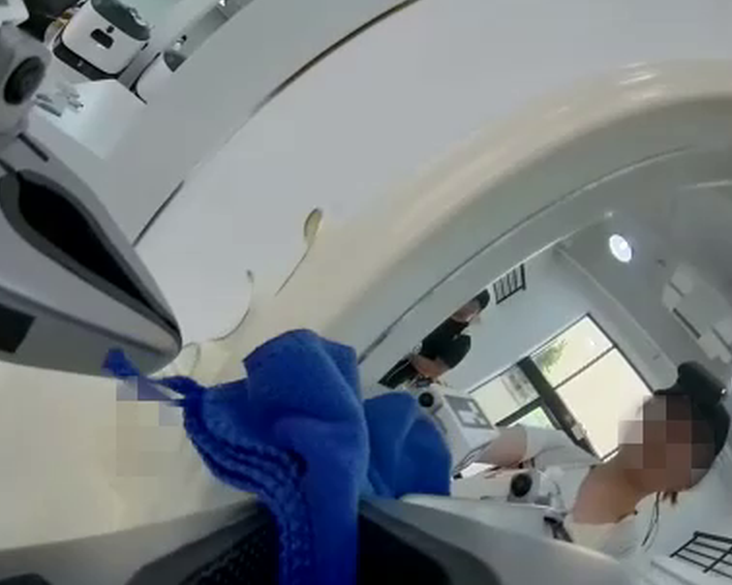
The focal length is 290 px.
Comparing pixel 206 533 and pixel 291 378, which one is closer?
pixel 206 533

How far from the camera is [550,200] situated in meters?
0.139

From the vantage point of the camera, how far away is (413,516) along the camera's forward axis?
0.238 ft

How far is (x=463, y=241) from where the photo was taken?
0.142m

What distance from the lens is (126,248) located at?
0.108 m

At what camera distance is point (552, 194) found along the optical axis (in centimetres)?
13.7

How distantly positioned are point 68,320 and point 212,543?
0.244ft

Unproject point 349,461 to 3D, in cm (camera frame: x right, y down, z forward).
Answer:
(-0.4, 5.2, 8.0)

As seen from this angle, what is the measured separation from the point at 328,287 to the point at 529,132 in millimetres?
126

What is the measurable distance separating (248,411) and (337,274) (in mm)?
79

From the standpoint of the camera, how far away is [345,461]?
79 mm

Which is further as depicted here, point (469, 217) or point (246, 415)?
point (469, 217)

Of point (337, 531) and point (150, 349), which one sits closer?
point (337, 531)

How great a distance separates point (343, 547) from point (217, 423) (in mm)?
58

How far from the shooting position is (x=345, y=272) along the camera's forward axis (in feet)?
0.466

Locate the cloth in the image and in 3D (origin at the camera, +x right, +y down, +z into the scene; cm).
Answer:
(295, 481), at (-2.0, 5.6, 7.4)

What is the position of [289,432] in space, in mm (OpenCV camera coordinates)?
(-23, 43, 81)

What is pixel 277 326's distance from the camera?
14.6 centimetres
